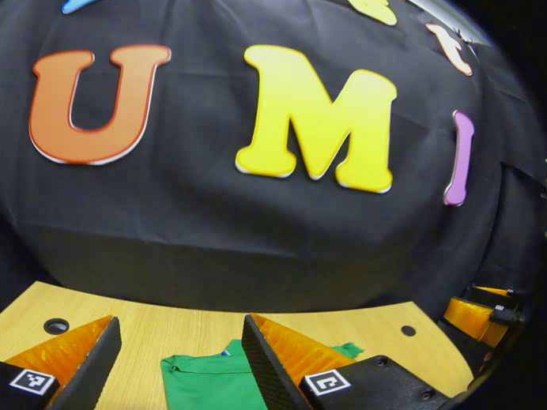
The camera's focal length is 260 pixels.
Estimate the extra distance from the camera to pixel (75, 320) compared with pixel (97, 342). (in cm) ~22.7 cm.
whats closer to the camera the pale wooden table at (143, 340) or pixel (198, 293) The pale wooden table at (143, 340).
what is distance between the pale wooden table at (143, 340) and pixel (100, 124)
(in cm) ~46.0 cm.
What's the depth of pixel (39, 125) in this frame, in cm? ~31.5 cm.
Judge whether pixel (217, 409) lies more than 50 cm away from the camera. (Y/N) N.
